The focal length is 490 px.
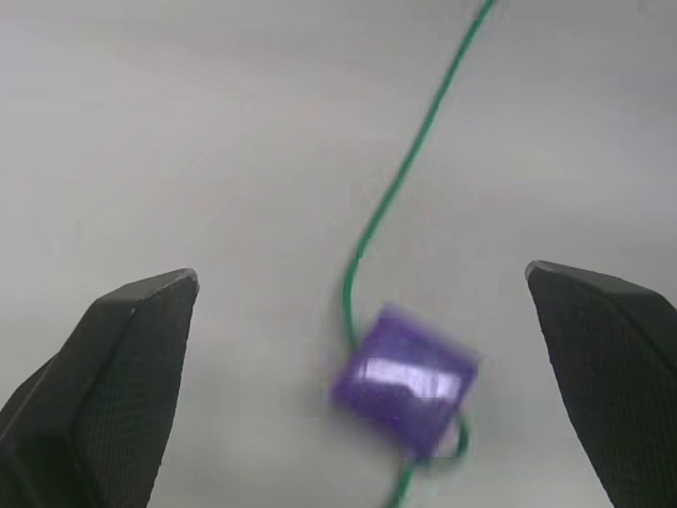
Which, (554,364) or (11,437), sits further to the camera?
(554,364)

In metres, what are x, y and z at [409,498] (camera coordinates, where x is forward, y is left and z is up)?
(0.117, -0.017, -0.058)

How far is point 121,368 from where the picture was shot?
6.5 cm

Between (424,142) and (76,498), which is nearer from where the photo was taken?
(76,498)

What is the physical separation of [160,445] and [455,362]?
0.074m

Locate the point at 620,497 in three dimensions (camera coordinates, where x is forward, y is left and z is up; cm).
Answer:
(7.4, -4.2, -3.6)

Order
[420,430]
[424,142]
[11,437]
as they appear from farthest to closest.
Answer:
[424,142], [420,430], [11,437]

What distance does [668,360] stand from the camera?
0.210 ft

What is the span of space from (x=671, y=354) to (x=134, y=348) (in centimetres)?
7.3

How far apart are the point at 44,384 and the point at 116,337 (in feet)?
0.033

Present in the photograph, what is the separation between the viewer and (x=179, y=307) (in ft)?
0.301

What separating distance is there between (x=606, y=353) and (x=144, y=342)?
71 millimetres

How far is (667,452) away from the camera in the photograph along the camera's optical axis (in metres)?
0.065

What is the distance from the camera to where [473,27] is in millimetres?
189

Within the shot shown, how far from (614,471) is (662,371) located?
0.068ft

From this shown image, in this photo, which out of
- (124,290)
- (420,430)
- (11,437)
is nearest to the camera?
(11,437)

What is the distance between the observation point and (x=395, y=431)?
0.401ft

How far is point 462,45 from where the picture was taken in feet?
0.603

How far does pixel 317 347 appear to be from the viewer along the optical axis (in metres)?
0.132

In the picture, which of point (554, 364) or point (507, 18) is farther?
point (507, 18)

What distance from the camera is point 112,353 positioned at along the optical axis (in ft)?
0.209

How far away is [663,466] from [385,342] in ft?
0.236

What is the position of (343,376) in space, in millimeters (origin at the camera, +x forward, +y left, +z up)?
(128, -1, -32)
